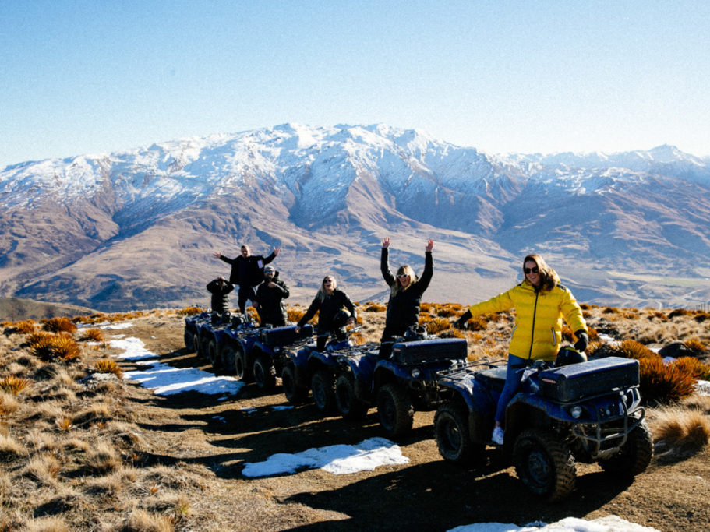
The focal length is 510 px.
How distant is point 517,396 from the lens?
5.47m

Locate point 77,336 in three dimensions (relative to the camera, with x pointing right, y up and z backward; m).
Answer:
(-10.45, -2.65, -19.45)

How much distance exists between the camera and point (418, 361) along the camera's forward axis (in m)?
7.43

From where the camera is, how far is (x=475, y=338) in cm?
1671

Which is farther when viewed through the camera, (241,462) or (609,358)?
(241,462)

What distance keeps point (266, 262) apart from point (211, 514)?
10.2m

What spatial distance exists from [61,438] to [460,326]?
592 cm

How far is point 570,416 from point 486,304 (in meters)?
1.69

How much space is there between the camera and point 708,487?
527 cm

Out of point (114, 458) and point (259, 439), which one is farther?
point (259, 439)

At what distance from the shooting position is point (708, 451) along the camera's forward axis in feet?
20.3

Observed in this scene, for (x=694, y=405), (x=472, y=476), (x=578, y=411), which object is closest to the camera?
(x=578, y=411)

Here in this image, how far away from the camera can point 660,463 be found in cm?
609

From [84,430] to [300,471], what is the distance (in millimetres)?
3628

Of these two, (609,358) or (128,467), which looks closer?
(609,358)

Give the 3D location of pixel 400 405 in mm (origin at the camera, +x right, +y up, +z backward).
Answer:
(683, -2069, -7576)

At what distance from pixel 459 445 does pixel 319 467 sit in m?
1.91

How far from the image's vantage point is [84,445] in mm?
7080

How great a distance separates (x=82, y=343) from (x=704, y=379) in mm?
18031

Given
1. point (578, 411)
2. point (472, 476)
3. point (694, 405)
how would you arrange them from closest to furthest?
point (578, 411)
point (472, 476)
point (694, 405)

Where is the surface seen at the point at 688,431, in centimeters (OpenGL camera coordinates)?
(424, -211, -645)

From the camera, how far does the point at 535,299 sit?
18.8ft

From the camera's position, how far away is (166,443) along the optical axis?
785 centimetres
